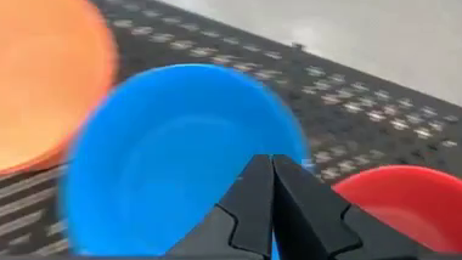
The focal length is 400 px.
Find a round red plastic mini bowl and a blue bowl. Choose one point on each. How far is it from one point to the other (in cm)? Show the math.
Round red plastic mini bowl: pixel (426, 202), depth ≈ 20.5 cm
Blue bowl: pixel (176, 130), depth ≈ 23.4 cm
Gap across the image ≈ 13.9 cm
Depth gap = 23.4 - 20.5 = 2.9 cm
Distance = √(gap across the image² + depth gap²) = √(13.9² + 2.9²) = 14.2 cm
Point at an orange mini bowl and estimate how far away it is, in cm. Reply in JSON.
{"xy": [6, 80], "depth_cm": 25.7}
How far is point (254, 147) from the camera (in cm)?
23.0
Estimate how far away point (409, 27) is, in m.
1.40
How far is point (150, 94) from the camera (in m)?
0.22
